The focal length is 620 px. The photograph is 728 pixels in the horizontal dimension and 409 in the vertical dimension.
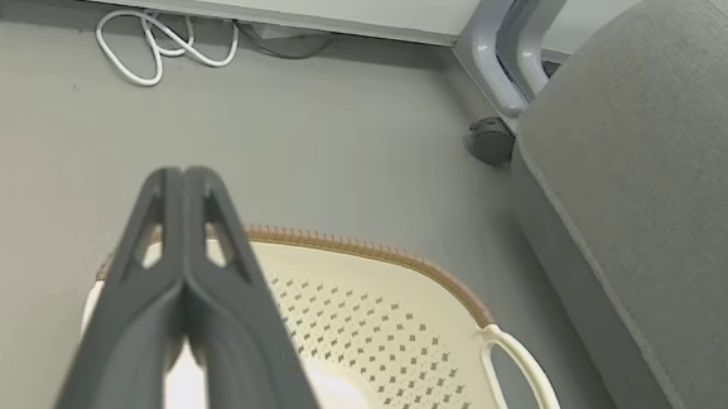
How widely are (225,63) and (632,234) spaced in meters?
0.514

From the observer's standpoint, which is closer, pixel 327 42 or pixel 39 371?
pixel 39 371

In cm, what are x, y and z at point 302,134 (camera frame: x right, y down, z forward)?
(-7.6, -8.9, 79.0)

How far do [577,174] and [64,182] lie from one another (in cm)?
50.8

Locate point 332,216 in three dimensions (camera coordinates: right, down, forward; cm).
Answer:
(-3.6, 1.4, 71.5)

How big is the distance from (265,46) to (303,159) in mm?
226

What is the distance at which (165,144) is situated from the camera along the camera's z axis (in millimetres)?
683

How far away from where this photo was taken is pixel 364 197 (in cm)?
75.9

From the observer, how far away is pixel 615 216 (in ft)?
2.022

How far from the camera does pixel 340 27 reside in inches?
34.17

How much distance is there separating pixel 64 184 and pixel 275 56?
398 mm

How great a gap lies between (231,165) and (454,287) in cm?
31.4

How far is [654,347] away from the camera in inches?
22.56

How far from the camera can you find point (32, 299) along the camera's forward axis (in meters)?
0.499

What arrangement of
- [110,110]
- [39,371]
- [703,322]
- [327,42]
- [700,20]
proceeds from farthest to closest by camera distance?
[327,42] → [110,110] → [700,20] → [703,322] → [39,371]

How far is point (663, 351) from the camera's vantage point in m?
0.565

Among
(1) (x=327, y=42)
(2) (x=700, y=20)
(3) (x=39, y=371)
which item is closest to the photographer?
(3) (x=39, y=371)

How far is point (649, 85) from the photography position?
59.9cm

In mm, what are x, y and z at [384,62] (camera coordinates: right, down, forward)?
(32, -218, 970)

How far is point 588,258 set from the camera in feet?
2.090

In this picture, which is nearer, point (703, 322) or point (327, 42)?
point (703, 322)

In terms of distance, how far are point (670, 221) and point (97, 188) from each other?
51.3 cm
